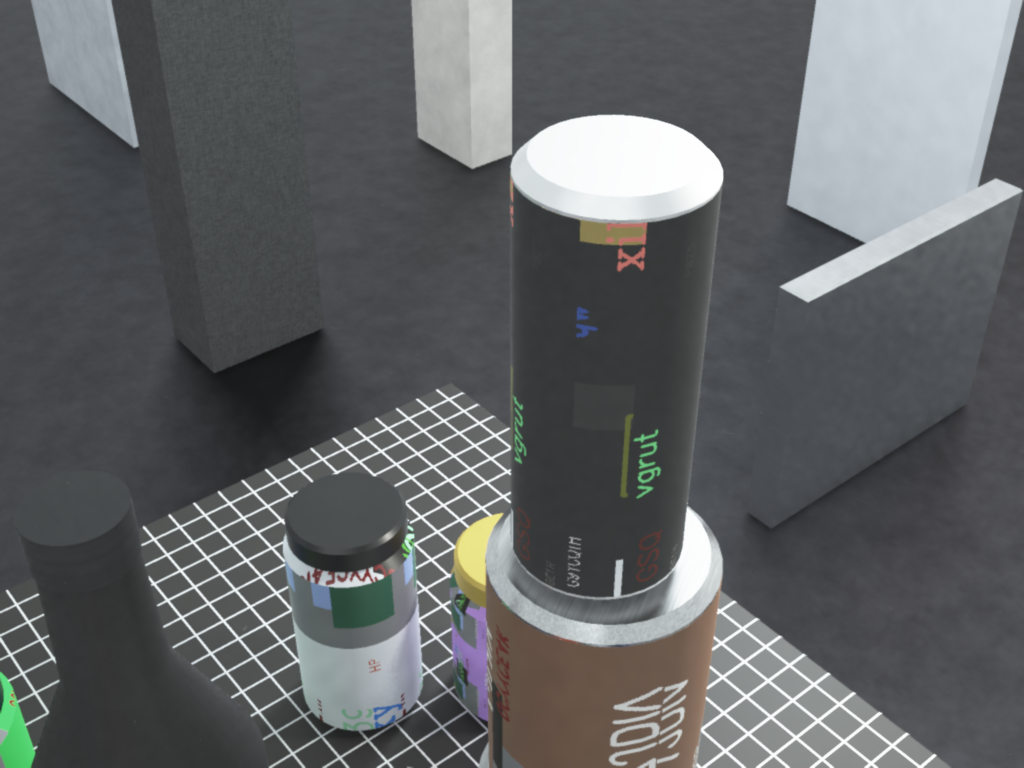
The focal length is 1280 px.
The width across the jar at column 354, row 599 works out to 0.060 m.
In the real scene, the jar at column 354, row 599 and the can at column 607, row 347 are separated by 0.306 m, point to point.
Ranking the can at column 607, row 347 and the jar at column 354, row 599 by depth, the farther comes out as the jar.
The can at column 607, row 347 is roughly 0.051 m across.
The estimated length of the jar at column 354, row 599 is 0.133 m.
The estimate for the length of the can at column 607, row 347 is 0.138 m.
